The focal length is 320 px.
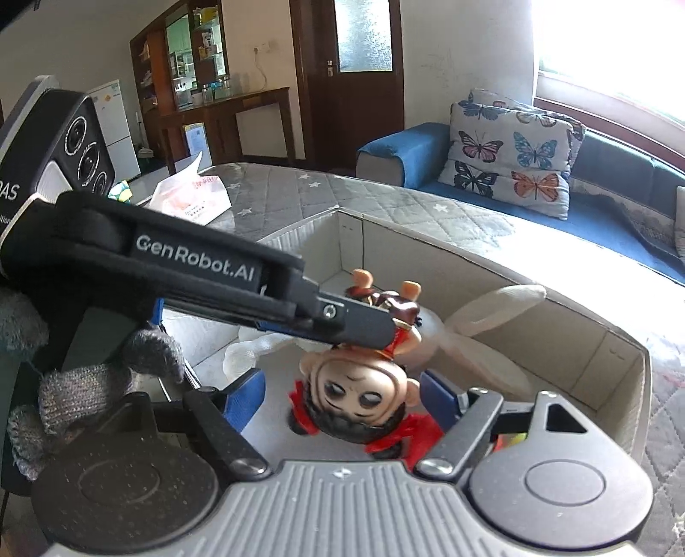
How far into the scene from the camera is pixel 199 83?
8.189 feet

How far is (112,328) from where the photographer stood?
94 mm

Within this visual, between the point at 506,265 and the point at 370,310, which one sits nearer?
the point at 370,310

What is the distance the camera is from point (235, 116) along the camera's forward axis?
7.846ft

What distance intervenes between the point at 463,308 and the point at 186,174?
0.407 m

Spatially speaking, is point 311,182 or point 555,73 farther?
point 555,73

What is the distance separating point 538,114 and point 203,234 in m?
1.599

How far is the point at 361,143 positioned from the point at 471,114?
1.075m

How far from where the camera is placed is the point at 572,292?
272mm

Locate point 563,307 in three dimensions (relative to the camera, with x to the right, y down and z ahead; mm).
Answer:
(141, 6, 166)

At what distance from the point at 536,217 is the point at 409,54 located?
4.008 feet

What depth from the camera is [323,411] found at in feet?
0.507

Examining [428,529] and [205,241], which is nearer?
[428,529]

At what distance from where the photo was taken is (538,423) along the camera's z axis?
0.066 meters

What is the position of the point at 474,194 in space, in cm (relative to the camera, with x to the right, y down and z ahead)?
(57.3, -44.5, 122.7)

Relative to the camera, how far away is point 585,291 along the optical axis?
272 millimetres

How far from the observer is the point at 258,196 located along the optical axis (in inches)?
19.75

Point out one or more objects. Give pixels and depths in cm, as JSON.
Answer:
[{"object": "white plastic bag", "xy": [193, 197], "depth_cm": 40.1}, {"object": "box", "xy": [557, 296], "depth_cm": 16.9}, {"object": "doll", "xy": [360, 399], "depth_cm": 14.7}, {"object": "butterfly pillow", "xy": [510, 154], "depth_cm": 115.2}]
